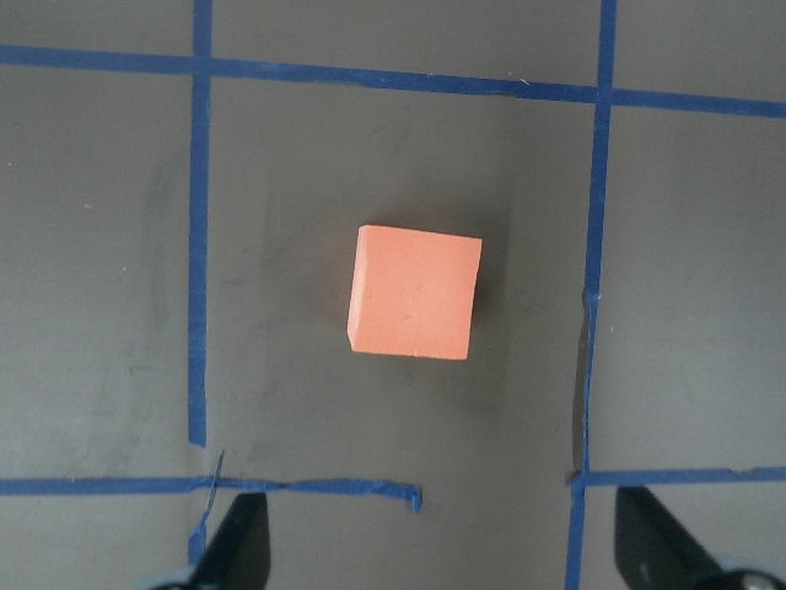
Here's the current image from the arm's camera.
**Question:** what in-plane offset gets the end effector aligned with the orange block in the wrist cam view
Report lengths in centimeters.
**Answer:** Left: 0.4cm, up: 5.0cm

